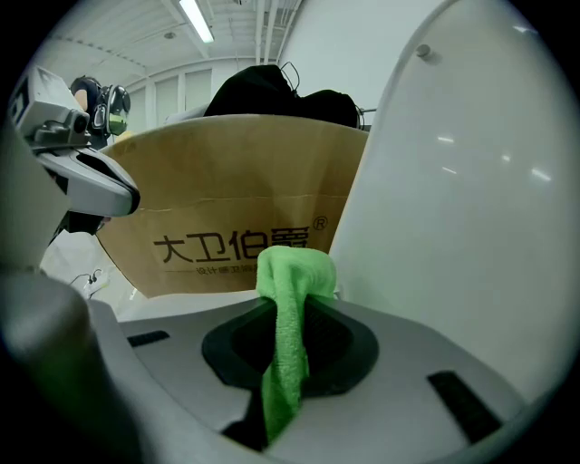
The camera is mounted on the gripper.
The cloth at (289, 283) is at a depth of 0.10 m.
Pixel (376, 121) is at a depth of 0.10 m.
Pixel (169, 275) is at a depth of 0.27 m.
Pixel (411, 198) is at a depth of 0.08 m.
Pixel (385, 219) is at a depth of 0.10 m.
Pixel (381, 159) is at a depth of 0.10 m.
